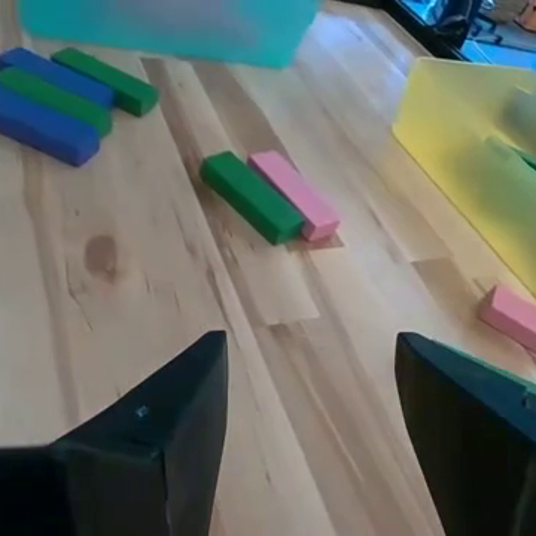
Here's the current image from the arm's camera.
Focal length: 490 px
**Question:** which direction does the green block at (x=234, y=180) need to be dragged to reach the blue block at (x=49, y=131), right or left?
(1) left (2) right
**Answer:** 1

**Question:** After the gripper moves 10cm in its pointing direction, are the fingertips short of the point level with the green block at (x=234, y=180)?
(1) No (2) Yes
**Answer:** 2

